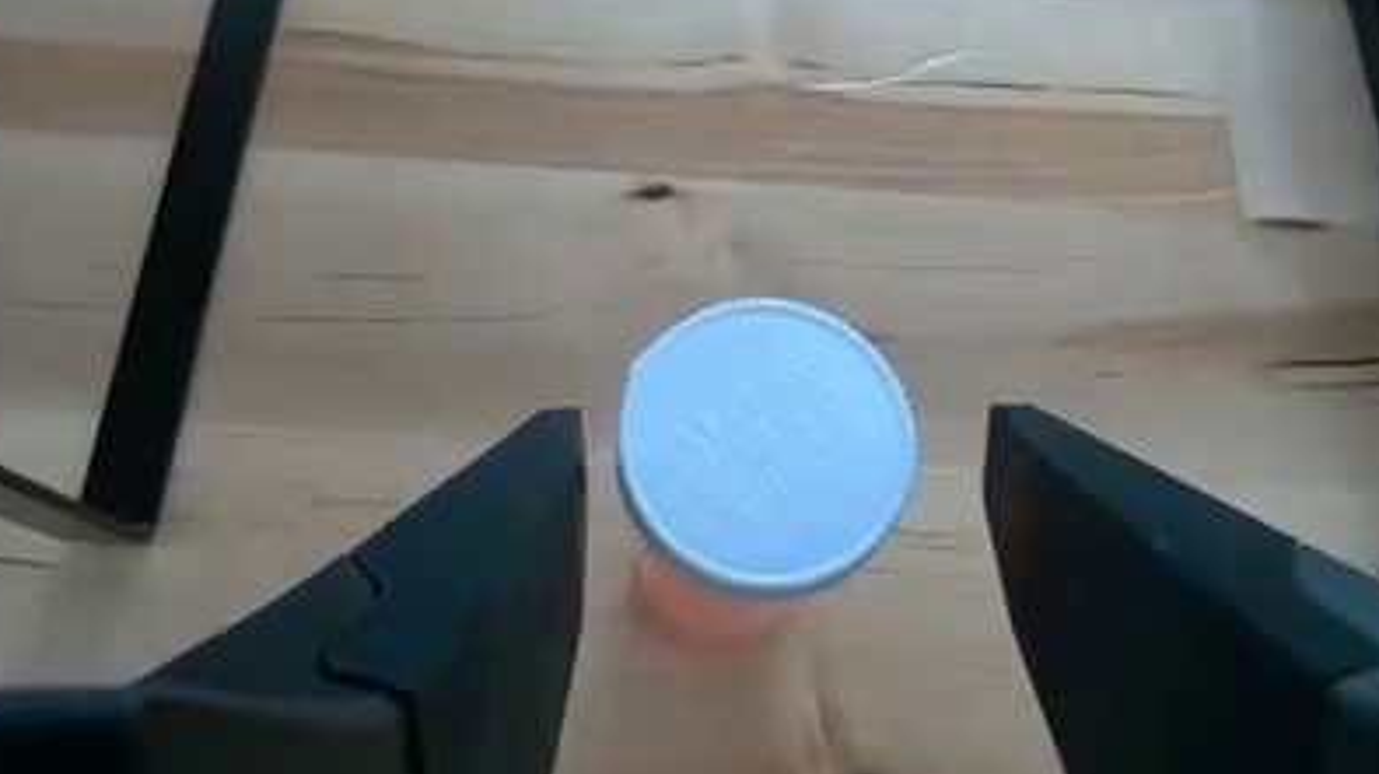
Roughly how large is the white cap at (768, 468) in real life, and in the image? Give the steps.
Actual size ~ 2.6 cm
Edge pixels: (768, 299), (768, 593)
Size in the image = 593 - 299 = 294 px
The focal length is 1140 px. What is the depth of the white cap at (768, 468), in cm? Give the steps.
Distance = focal length * actual size / size in the image = 1140 * 2.6 / 294 = 10.1 cm
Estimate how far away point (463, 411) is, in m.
0.162
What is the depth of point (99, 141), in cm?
17.7
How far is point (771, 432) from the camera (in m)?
0.099
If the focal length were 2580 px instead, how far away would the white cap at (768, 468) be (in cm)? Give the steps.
Distance = focal length * actual size / size in the image = 2580 * 2.6 / 294 = 22.8 cm
